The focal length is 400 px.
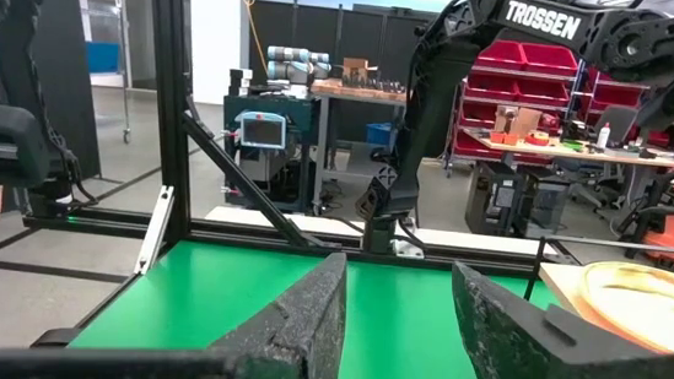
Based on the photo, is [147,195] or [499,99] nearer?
[147,195]

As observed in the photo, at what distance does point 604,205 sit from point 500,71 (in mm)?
1526

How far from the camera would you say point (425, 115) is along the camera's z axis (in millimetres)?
570

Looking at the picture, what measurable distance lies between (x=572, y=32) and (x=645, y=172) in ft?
10.652

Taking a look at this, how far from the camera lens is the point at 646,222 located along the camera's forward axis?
2.529 m

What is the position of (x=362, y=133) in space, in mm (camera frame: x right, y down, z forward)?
(242, -517, 3667)

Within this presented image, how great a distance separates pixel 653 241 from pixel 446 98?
277.1 cm

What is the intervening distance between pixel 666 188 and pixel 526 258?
104.68 inches

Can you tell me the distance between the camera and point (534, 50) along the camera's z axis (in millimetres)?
3639

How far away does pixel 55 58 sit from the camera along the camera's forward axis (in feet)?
9.014

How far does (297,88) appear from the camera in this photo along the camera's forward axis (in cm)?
261.6

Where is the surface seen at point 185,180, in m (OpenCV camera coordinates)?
(-0.253, -0.014, 0.678)

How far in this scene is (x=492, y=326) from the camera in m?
0.076

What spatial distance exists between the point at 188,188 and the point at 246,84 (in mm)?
2118

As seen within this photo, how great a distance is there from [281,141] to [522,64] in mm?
2508

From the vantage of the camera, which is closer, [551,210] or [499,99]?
[551,210]

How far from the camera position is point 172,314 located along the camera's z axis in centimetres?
51.3

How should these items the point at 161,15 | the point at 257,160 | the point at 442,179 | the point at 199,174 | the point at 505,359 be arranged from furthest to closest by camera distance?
the point at 442,179, the point at 199,174, the point at 257,160, the point at 161,15, the point at 505,359

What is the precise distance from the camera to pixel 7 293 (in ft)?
6.147

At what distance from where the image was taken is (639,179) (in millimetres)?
2889

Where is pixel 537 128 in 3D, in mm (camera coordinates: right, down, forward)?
(1582, -484, 3066)

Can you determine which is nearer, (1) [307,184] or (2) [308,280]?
(2) [308,280]

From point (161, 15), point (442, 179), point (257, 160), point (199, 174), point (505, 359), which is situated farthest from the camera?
point (442, 179)
